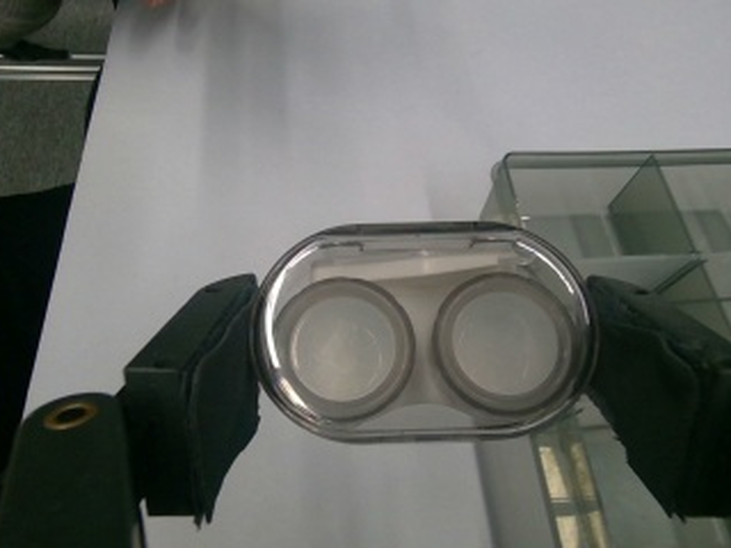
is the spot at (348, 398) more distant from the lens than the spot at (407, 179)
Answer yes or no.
No
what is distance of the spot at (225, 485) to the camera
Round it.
About 17 cm
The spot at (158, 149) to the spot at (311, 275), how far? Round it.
About 18 cm
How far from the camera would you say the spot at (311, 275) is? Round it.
About 9 cm
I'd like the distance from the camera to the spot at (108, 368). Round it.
About 18 cm
